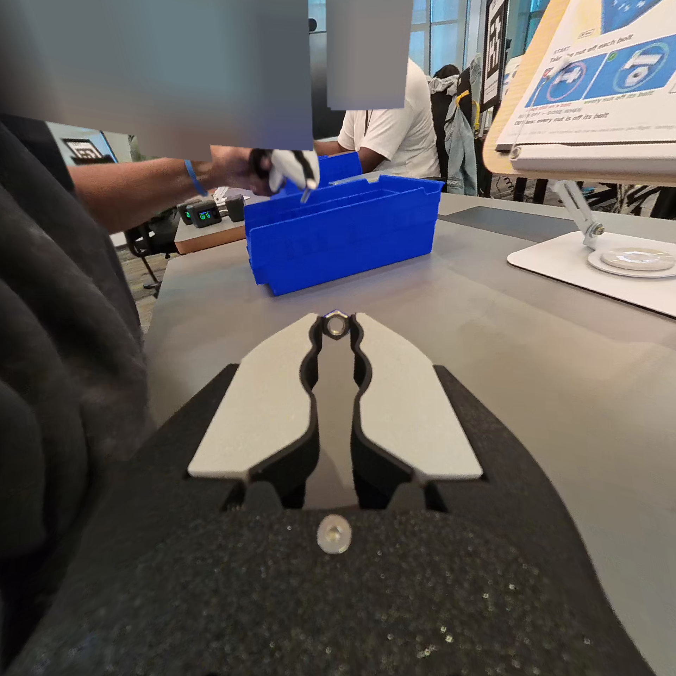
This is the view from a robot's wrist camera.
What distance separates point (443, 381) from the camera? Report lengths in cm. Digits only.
8.8
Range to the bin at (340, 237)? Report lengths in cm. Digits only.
39.5
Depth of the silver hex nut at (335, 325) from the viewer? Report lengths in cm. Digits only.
14.0
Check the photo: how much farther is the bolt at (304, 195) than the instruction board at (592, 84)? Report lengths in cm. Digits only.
12.9
